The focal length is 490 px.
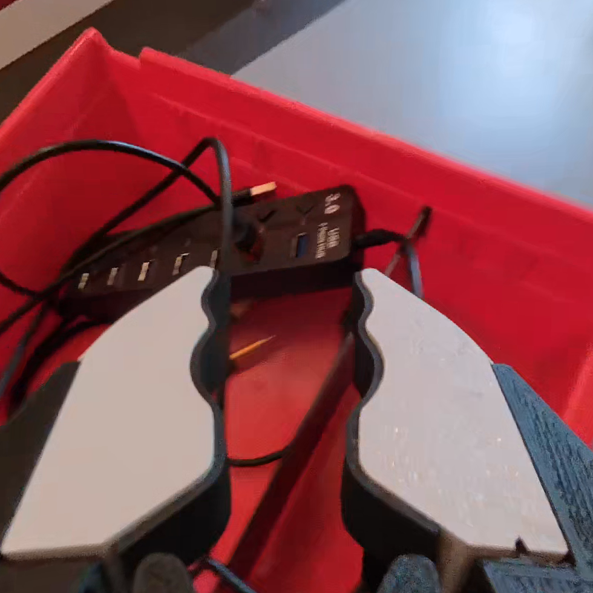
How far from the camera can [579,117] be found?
319mm

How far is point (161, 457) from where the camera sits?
73 millimetres

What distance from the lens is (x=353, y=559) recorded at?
237 millimetres

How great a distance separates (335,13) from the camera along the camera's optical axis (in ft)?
1.237

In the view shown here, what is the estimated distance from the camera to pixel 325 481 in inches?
9.88

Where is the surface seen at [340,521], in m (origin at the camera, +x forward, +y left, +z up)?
(0.244, -0.022, -0.115)

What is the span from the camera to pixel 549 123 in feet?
1.049

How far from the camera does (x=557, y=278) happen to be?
0.702 feet

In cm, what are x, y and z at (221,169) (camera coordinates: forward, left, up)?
(21.6, 3.3, 5.5)

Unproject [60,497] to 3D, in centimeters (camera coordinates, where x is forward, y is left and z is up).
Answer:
(6.7, 3.3, -2.8)

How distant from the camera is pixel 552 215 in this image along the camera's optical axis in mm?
190

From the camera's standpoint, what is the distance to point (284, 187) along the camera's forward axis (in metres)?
0.266
